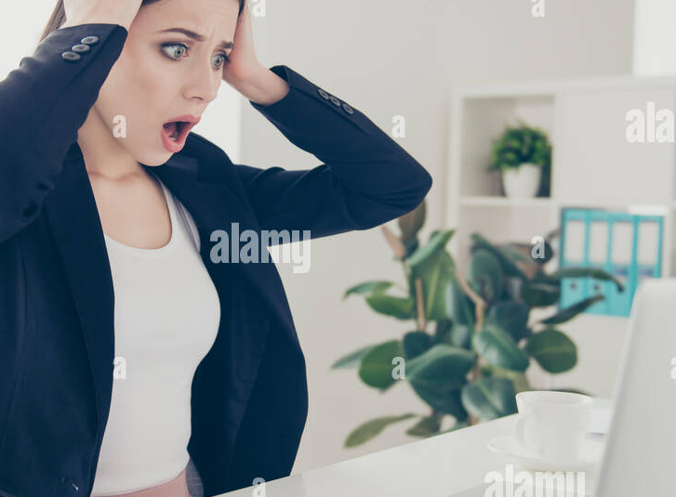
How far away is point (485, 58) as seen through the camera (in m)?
3.57

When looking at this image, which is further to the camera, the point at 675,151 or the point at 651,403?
the point at 675,151

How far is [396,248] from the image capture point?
8.75 feet

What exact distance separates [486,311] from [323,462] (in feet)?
2.24

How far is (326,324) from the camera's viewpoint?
284 centimetres

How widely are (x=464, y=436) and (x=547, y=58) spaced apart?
278 centimetres

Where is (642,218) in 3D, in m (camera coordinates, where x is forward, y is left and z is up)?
(3.03, -0.90, 0.09)

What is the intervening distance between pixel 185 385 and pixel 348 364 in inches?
46.9

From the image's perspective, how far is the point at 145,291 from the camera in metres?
1.32

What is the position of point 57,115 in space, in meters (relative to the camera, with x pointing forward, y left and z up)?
(1.16, 0.34, 0.16)

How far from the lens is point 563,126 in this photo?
3.14 m

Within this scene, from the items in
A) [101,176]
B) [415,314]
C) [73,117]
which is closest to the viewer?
[73,117]

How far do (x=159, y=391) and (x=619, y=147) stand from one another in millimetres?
2083

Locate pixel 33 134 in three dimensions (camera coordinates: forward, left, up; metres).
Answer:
(1.13, 0.36, 0.13)

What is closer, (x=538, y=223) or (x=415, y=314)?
(x=415, y=314)

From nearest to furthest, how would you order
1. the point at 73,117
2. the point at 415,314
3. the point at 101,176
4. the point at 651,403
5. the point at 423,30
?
the point at 651,403, the point at 73,117, the point at 101,176, the point at 415,314, the point at 423,30

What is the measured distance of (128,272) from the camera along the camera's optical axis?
1.32 m

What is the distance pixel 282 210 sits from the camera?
1645mm

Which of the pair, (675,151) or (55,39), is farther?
(675,151)

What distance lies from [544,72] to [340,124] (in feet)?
8.25

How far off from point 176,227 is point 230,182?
15 centimetres

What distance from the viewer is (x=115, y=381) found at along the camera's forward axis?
1.30 meters

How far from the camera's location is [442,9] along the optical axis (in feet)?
10.9
